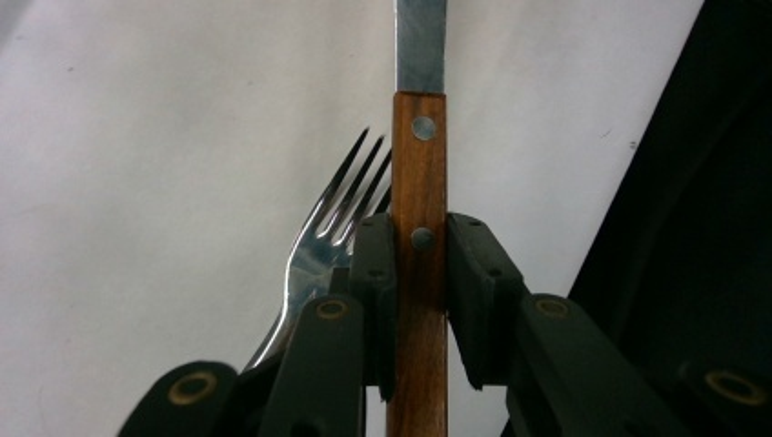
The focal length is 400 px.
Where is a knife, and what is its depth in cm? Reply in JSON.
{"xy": [416, 412], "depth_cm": 8.7}
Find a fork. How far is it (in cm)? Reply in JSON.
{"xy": [319, 254], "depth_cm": 14.1}
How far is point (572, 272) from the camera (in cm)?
15.3
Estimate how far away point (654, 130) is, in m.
0.162
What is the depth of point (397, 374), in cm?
8.8
